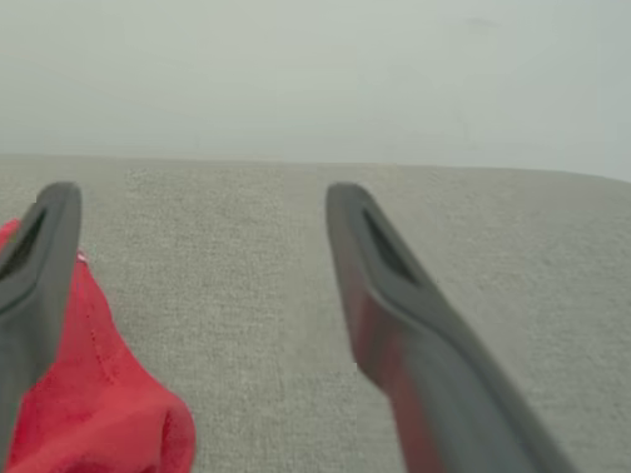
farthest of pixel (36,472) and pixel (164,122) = pixel (164,122)
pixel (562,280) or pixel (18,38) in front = pixel (562,280)
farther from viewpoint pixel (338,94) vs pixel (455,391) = pixel (338,94)
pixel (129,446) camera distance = 194 millimeters
